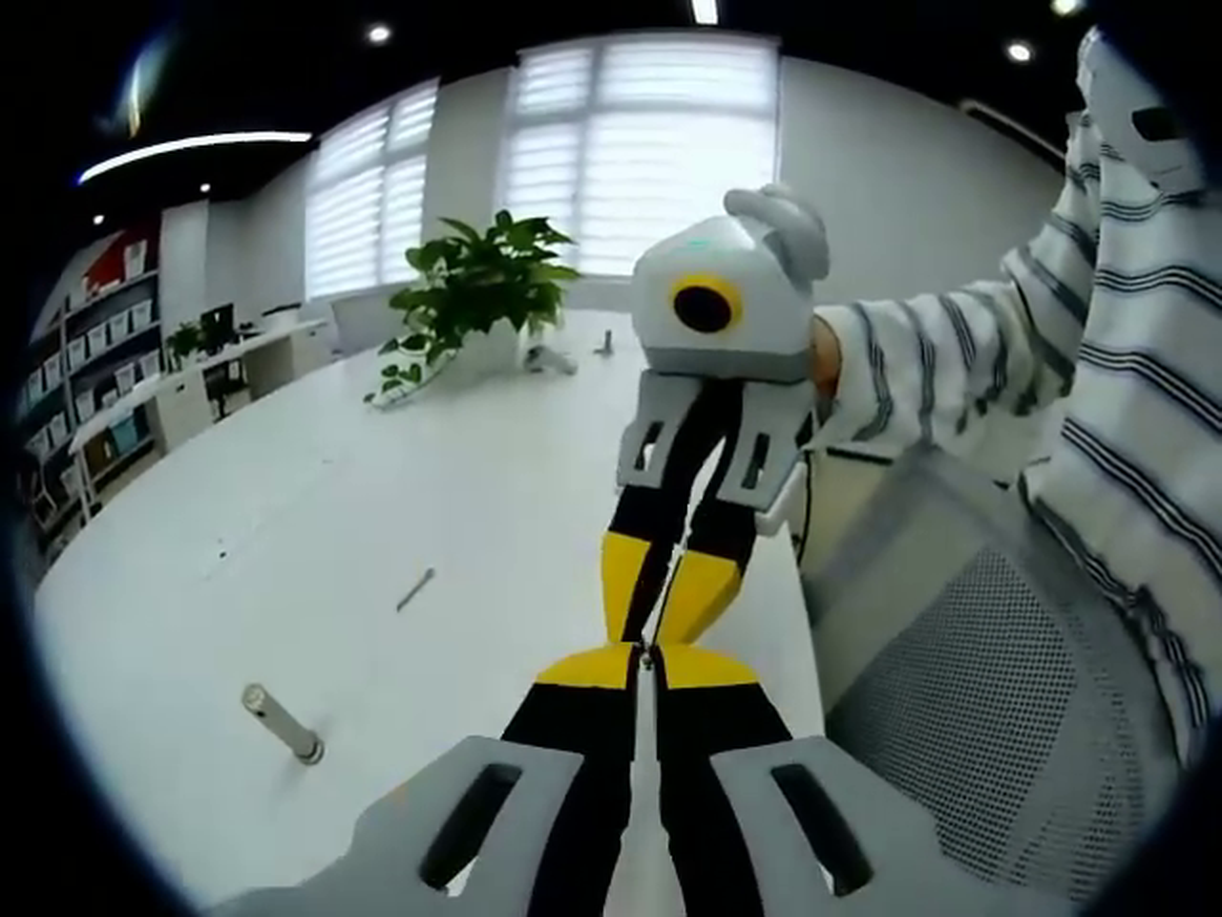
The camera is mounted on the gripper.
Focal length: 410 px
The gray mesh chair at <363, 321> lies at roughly 1.070 m from the camera.
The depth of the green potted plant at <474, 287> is 0.695 m.
